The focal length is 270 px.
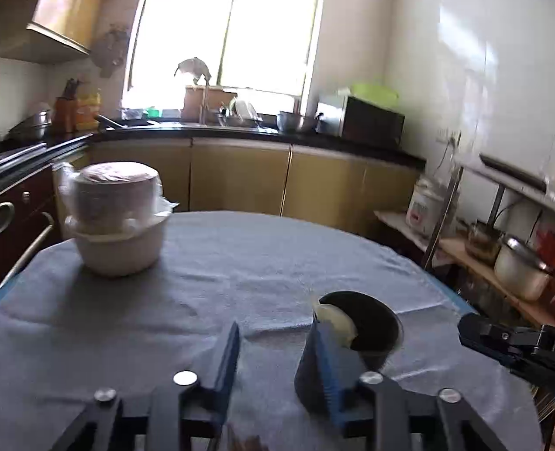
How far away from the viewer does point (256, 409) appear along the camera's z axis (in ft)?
0.684

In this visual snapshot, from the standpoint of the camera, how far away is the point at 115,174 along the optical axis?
1.063 ft

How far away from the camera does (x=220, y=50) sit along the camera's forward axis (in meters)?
1.393

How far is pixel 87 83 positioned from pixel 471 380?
193.9cm

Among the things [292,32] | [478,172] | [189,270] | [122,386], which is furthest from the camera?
[292,32]

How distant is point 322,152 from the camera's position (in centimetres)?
119.3

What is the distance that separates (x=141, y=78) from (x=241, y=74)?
2.045 feet

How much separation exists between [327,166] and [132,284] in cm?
105.3

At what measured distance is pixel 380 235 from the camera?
1.390 meters

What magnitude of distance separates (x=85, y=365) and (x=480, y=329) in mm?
364

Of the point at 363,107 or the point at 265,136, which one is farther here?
the point at 363,107

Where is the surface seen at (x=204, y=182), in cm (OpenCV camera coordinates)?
(-30.4, -18.3, 108.3)

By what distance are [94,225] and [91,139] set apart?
0.808 m

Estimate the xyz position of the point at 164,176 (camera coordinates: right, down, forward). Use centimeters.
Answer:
(-45.7, -21.0, 101.9)

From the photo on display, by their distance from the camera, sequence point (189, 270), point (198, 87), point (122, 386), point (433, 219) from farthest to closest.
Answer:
point (198, 87)
point (433, 219)
point (189, 270)
point (122, 386)

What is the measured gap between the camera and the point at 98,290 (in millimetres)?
316

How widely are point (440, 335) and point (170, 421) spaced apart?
41.7 centimetres

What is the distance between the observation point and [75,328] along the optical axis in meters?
0.244

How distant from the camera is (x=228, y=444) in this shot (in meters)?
0.169

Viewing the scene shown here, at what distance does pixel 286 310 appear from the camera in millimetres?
354

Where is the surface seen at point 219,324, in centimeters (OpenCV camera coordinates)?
(-7.2, 12.1, 30.9)

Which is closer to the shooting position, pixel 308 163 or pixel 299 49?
pixel 308 163

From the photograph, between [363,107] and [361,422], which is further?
[363,107]
